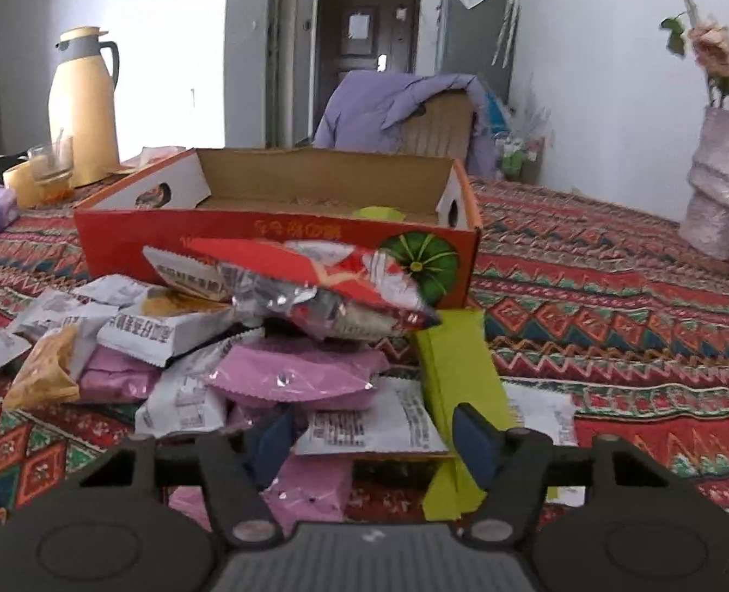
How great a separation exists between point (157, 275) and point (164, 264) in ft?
0.281

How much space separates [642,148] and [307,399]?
119.9 centimetres

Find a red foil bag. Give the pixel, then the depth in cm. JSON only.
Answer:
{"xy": [319, 283], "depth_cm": 15.1}

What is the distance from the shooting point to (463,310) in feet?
0.835

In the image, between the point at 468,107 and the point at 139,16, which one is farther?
the point at 139,16

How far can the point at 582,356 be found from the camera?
0.831 ft

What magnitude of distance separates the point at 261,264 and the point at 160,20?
317.9 centimetres

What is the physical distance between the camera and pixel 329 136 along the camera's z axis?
1207mm

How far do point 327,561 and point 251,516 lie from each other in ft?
0.057

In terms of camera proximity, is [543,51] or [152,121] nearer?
[543,51]

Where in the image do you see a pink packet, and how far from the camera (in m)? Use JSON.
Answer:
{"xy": [308, 484], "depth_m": 0.147}

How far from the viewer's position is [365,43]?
13.219 feet

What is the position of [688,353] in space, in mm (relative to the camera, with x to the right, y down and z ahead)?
(269, 44, 255)

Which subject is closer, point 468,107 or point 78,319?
point 78,319

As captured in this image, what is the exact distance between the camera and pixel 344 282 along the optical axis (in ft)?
0.508

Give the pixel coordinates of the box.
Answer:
(277, 234)

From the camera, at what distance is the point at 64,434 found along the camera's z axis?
0.560 ft

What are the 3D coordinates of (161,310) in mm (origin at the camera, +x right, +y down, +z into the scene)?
(-116, 7, 212)

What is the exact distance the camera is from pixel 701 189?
1.497ft

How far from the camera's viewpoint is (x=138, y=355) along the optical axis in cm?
17.8

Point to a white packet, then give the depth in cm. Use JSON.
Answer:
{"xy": [373, 427], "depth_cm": 15.4}

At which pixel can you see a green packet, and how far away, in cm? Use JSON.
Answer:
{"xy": [454, 370], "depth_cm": 19.7}
